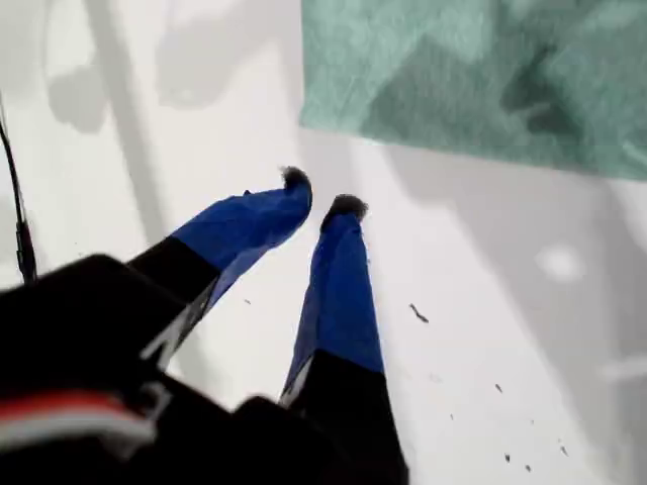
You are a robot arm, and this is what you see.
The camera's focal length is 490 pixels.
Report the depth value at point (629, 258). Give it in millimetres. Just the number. 172
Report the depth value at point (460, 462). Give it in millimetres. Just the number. 246
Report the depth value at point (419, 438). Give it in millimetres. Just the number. 258
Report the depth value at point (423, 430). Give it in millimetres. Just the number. 254
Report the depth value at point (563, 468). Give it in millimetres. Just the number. 213
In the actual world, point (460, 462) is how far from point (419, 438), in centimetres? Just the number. 2.3
